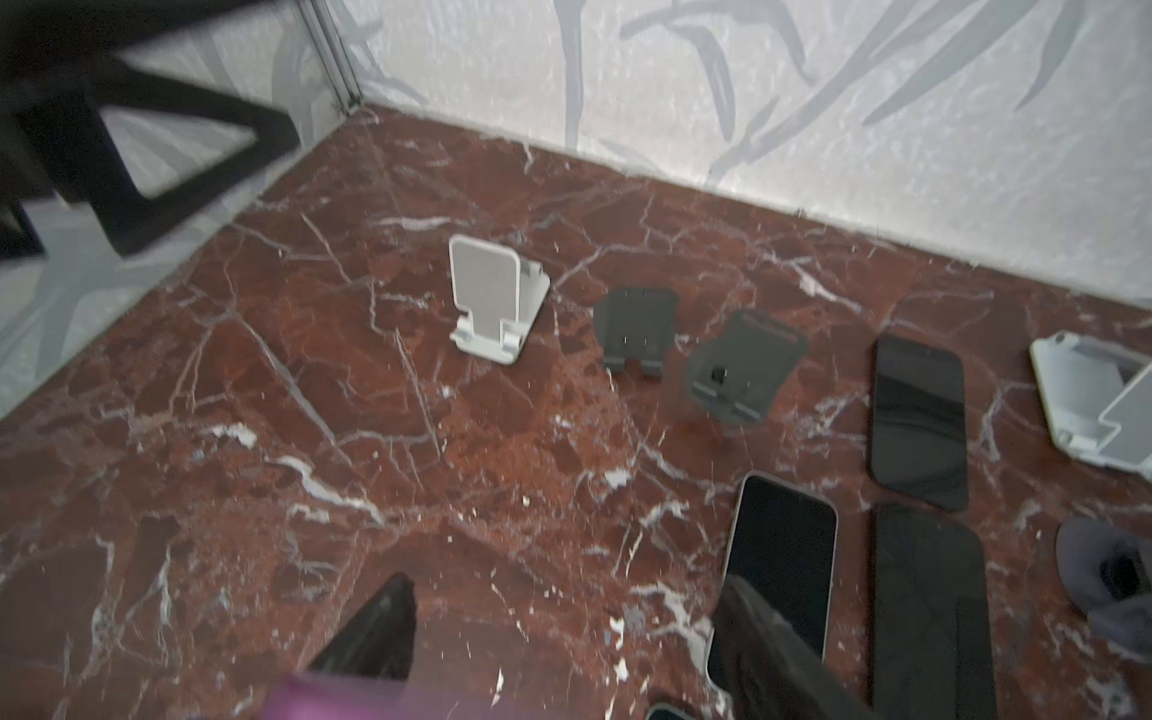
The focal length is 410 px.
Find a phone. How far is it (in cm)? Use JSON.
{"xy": [918, 446], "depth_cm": 34.2}
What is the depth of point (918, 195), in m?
0.459
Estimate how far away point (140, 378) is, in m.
0.399
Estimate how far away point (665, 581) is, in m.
0.303
